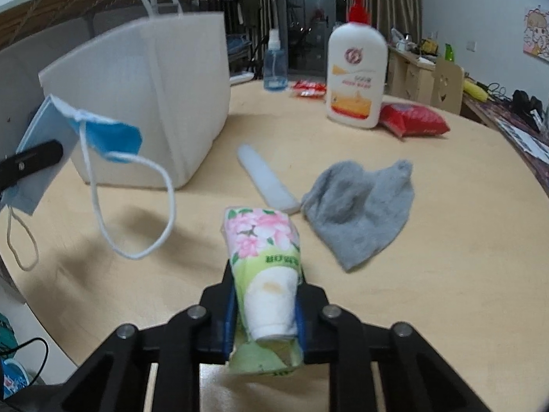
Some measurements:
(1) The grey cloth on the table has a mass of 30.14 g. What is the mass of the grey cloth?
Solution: 30.14 g
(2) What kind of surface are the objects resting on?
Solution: A light wooden tabletop
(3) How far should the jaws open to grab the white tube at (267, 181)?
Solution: 2.3 centimetres
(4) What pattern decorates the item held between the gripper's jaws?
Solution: It has pink flowers printed on a green and white background.
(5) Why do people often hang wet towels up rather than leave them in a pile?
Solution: Hanging lets air reach more of the fabric, so towels dry faster and are less likely to smell musty.
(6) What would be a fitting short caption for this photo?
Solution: Gripper holding a floral pack above a table
